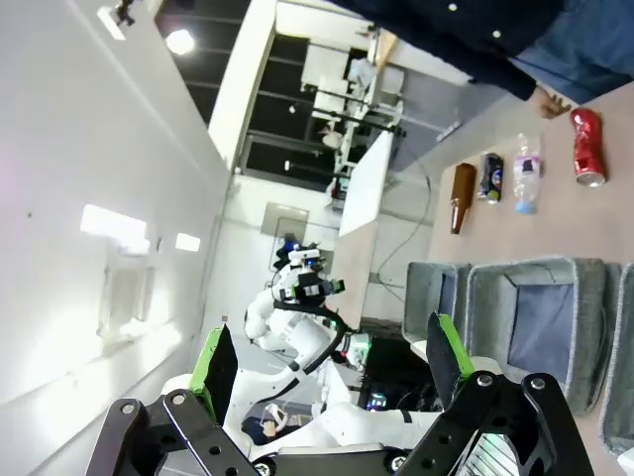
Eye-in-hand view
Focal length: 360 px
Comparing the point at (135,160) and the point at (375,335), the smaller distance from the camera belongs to the point at (375,335).
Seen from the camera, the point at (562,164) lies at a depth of 0.55m.
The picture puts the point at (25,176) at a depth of 1.41m.
